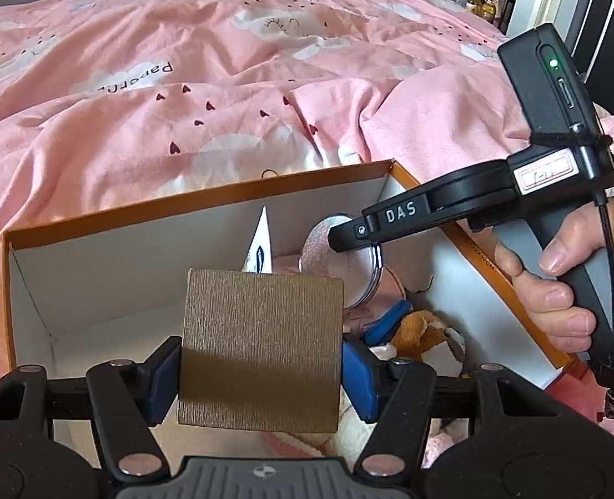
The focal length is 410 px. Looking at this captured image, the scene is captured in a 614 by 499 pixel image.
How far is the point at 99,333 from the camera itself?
11.26 inches

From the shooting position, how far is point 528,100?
16.5cm

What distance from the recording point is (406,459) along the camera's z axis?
0.208 feet

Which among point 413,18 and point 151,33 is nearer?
point 151,33

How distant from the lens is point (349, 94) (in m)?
0.472

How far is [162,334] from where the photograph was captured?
302mm

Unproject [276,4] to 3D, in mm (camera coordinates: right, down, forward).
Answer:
(-53, -513, 762)

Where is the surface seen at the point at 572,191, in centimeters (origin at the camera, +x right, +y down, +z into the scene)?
(12.0, -2.5, 15.7)

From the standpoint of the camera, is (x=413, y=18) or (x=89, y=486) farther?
(x=413, y=18)

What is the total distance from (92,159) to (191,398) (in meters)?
0.327

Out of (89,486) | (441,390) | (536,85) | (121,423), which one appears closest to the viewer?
(89,486)

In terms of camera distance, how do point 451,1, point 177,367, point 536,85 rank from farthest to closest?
point 451,1 > point 536,85 > point 177,367

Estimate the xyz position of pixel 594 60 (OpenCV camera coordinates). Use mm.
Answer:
(1456, -910, 1523)

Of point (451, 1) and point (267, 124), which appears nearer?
point (267, 124)

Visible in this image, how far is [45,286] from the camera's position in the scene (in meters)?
0.237

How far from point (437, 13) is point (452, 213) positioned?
1.223 m

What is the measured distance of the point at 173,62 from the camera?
0.574 metres

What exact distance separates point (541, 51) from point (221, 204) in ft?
0.709

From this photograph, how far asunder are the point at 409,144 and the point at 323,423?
1.100ft

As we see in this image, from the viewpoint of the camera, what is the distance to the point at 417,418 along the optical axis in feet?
0.252

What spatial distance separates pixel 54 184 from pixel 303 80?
0.334 m

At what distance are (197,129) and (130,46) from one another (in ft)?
1.063

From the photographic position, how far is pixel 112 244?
0.805 ft
